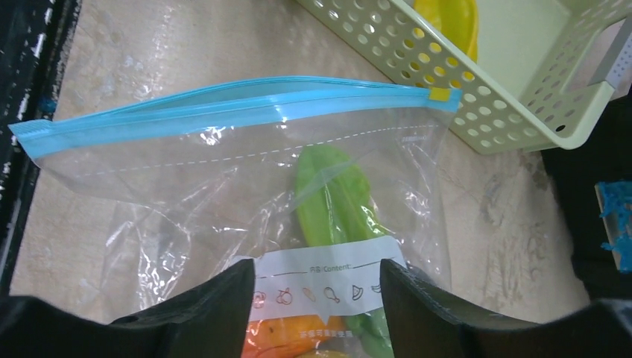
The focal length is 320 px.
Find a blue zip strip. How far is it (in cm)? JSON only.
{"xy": [47, 137], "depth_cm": 14.4}
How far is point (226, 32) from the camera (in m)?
0.257
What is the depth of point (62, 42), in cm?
23.1
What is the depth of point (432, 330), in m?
0.076
